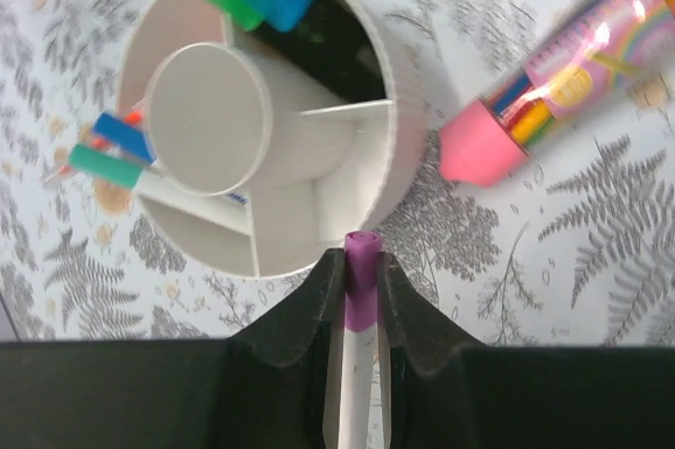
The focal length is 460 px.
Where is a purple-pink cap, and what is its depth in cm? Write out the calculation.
Pixel: (481, 153)
Opposite edges: (444, 178), (503, 128)
Span in the image = sqrt((503 - 444)^2 + (178 - 128)^2) = 77 px
Actual span ≈ 4.1 cm
Depth = focal length * actual span / span in the image = 460 * 4.1 / 77 = 24.5 cm
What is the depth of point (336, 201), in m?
0.301
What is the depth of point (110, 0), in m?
0.340
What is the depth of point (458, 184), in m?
0.274
